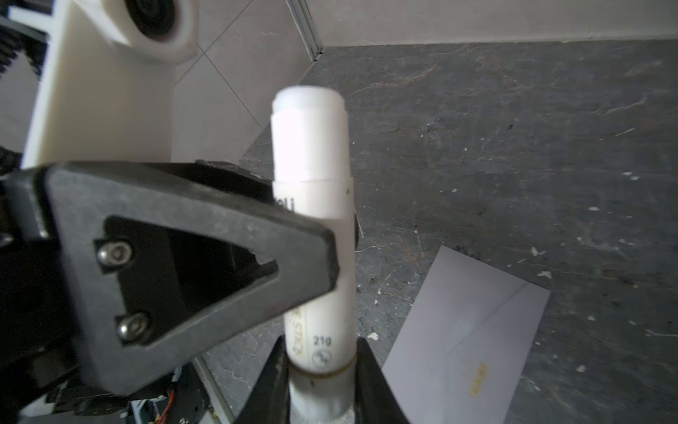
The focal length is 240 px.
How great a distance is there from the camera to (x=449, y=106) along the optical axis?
40.5 centimetres

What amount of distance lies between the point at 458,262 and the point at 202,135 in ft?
2.02

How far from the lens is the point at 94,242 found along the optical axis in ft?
0.22

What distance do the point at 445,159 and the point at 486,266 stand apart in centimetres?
16.0

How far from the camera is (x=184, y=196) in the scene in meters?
0.06

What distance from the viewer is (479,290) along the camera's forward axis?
10.63 inches

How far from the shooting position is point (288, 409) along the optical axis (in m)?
0.08

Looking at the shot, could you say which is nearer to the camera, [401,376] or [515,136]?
[401,376]

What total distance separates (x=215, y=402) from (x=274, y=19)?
79.4 cm

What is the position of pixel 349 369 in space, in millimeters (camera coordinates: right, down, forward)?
(8, 46, 75)

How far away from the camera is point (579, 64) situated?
344 millimetres

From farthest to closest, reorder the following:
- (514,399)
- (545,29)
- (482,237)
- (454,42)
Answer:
1. (454,42)
2. (545,29)
3. (482,237)
4. (514,399)

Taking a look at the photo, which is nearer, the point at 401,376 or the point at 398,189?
the point at 401,376

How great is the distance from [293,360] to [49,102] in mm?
111

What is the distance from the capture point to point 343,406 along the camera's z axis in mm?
76

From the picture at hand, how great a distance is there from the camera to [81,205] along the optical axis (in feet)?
0.21

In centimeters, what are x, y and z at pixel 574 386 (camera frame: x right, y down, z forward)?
(22.3, 14.5, 21.1)
